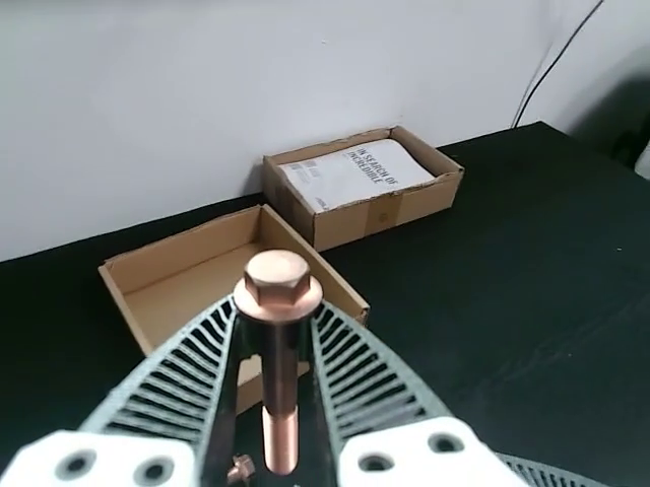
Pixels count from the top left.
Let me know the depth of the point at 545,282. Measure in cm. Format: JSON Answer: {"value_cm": 46.7}
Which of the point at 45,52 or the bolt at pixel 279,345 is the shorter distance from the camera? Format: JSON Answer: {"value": "bolt at pixel 279,345"}
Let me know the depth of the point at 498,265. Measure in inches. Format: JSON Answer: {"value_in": 18.8}
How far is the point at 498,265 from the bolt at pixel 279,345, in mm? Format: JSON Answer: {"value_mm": 412}
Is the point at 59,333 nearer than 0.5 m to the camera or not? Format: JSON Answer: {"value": true}
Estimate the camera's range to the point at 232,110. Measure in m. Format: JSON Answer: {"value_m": 0.437}
